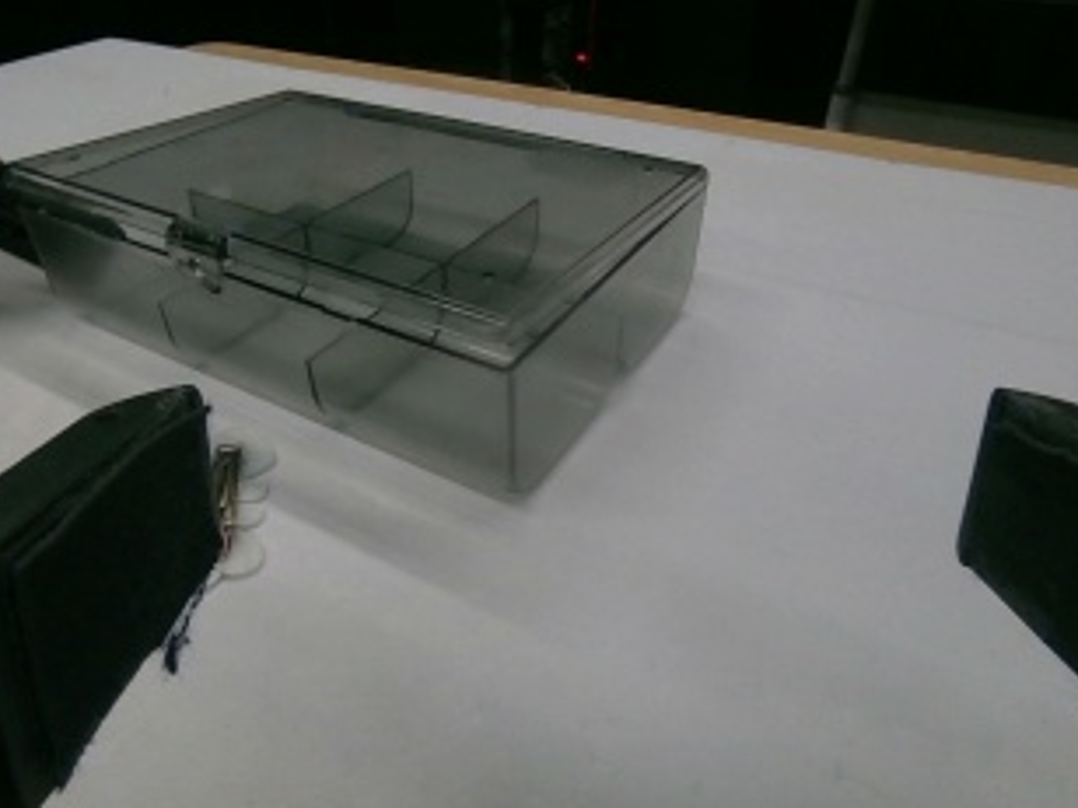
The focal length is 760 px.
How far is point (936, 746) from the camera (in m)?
0.14
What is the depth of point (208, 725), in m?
0.14
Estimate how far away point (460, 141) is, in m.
0.27
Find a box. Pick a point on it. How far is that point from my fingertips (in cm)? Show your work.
Where the fingertips would meet: at (583, 446), depth ≈ 11.2 cm
Box: at (446, 327), depth ≈ 17.3 cm
Forward = object depth − fingertip depth = 17.3 − 11.2 = 6.1 cm
Right of the fingertips ≈ -2.6 cm
Down from the fingertips ≈ -2.3 cm
Straight-line distance = √(forward² + right² + down²) = √(6.1² + (-2.6)² + (-2.3)²) = 7.0 cm
